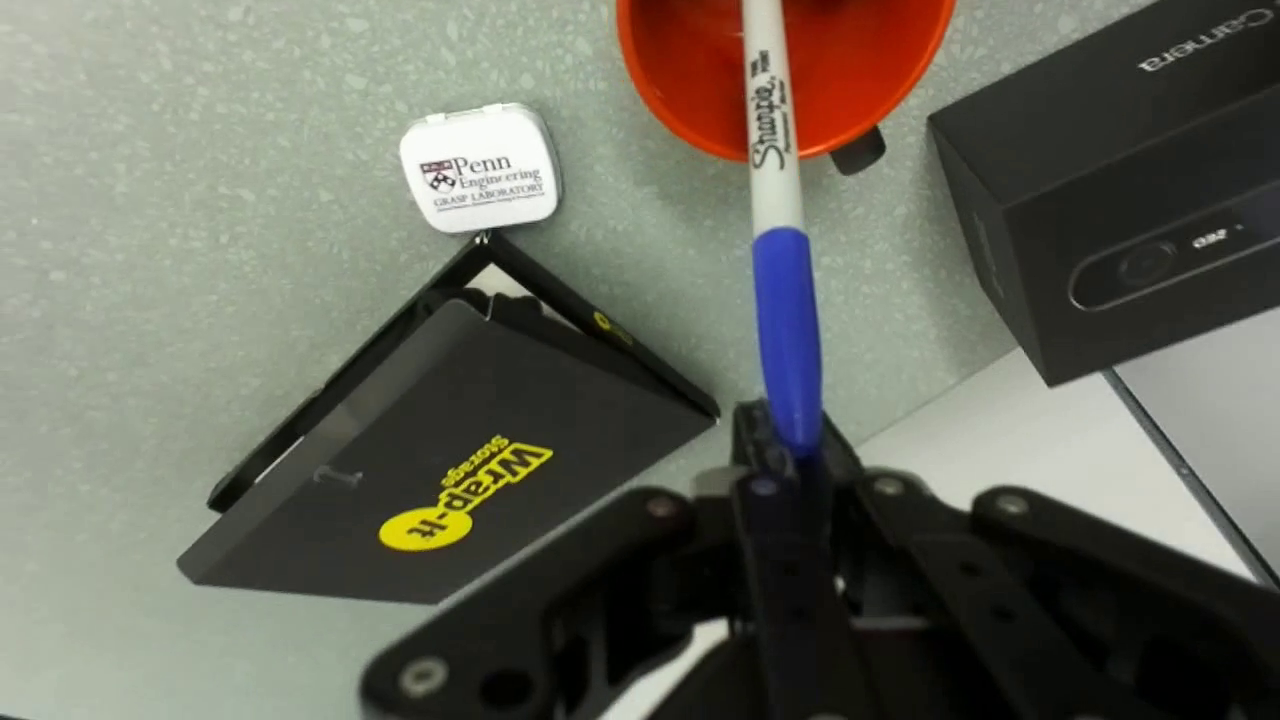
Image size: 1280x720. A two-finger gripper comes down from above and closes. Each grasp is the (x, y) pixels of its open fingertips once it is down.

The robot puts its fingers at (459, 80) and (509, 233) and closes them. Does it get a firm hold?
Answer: No

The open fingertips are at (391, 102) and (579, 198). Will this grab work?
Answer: Yes

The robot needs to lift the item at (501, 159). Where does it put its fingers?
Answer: [[388, 171], [583, 160]]

